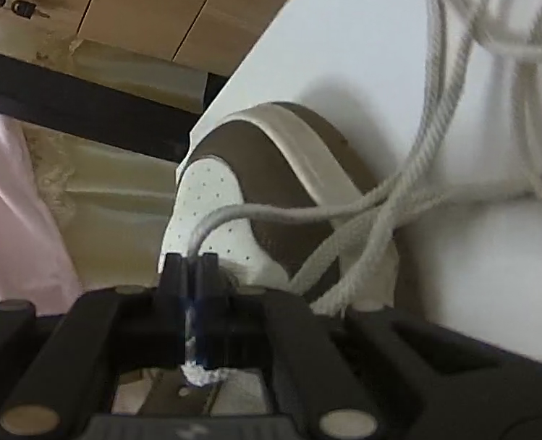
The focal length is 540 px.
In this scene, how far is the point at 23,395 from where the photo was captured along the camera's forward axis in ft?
0.202

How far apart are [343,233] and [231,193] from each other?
4.8cm

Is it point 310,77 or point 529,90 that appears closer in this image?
point 529,90

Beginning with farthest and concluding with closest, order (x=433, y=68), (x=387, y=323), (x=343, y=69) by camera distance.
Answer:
(x=343, y=69) > (x=433, y=68) > (x=387, y=323)

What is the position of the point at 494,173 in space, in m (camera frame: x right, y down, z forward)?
(0.075, -0.013, 0.170)

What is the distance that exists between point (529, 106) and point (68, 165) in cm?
62.8

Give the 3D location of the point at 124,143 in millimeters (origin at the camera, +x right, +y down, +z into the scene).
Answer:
(-102, -53, 366)

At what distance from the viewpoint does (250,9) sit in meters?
0.699

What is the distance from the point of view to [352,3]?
241 mm

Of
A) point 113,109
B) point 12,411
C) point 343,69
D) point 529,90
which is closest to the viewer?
point 12,411

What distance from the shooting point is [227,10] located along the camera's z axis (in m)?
0.692

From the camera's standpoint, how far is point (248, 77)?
0.318m

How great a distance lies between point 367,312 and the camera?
3.63 inches

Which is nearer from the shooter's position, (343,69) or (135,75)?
(343,69)

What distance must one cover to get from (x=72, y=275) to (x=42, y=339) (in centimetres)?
52.5

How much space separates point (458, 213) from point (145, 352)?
0.127 metres

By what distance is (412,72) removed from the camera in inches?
8.18

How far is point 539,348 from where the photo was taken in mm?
149

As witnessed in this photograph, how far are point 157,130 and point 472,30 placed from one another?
0.249 metres

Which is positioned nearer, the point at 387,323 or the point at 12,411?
the point at 12,411

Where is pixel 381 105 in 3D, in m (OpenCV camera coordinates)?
(0.047, -0.047, 0.220)

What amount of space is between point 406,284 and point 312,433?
0.474 ft

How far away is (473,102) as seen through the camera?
180 millimetres
